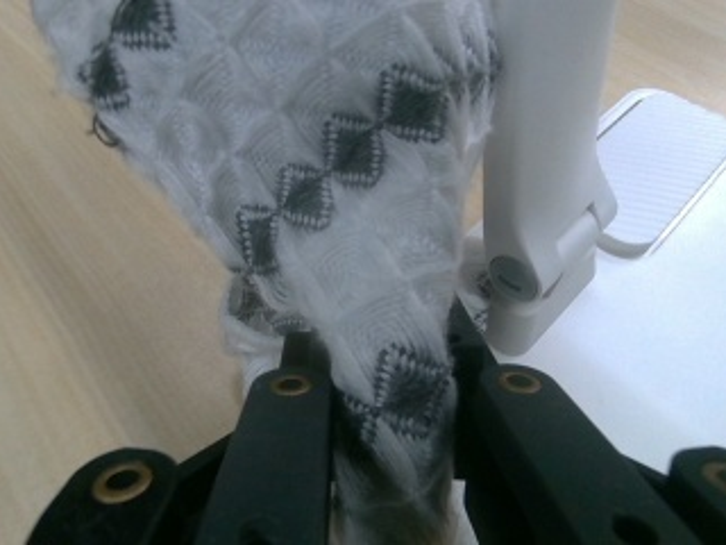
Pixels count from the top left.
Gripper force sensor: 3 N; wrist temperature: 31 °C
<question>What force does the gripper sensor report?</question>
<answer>3 N</answer>
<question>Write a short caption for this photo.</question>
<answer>A black gripper pinches a patterned knit fabric above a wooden surface.</answer>
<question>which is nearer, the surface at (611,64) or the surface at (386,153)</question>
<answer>the surface at (386,153)</answer>
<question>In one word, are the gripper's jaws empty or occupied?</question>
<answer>Occupied</answer>
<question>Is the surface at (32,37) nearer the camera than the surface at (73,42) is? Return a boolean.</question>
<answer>false</answer>
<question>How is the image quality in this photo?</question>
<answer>Slightly soft and grainy, but clear enough</answer>
